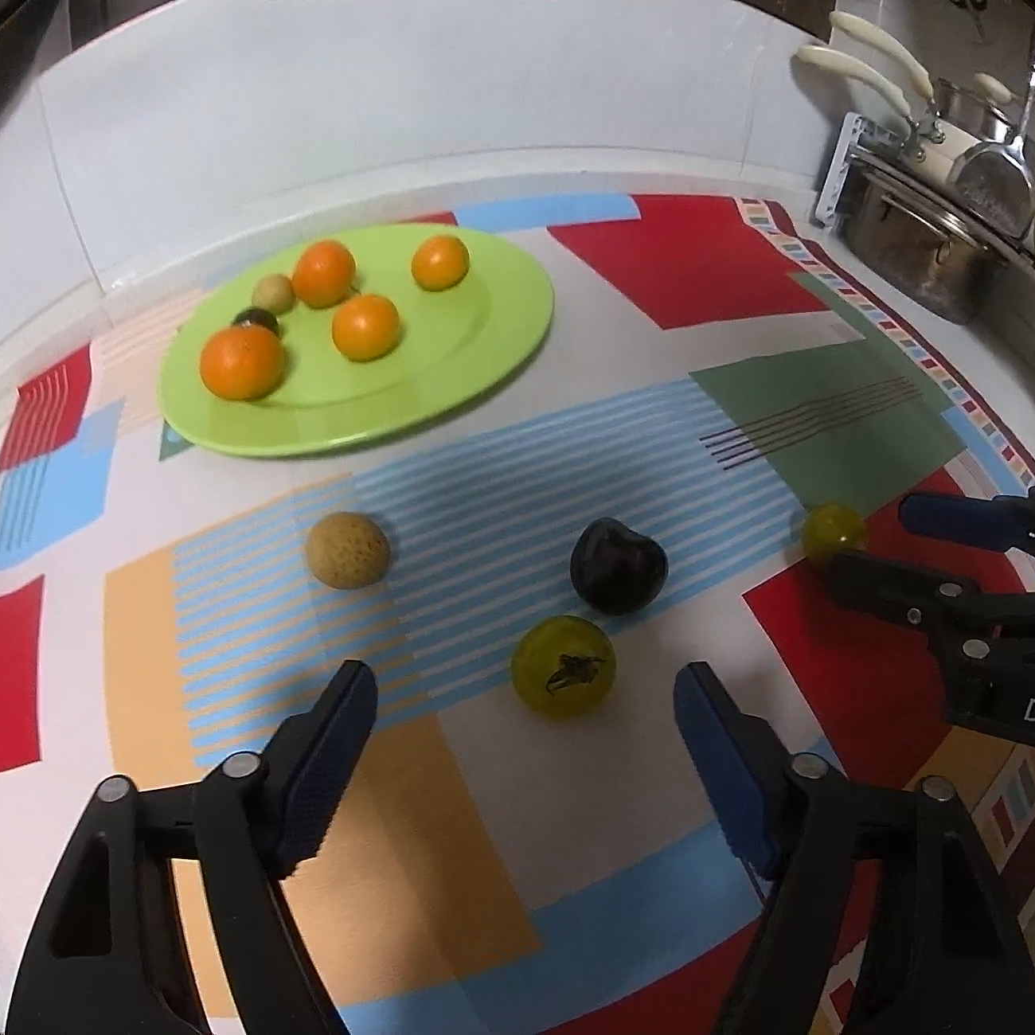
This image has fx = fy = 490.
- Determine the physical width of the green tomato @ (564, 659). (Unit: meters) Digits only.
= 0.028
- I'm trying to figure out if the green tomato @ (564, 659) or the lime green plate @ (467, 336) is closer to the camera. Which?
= green tomato
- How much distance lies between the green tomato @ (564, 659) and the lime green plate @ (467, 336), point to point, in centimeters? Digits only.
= 16.9
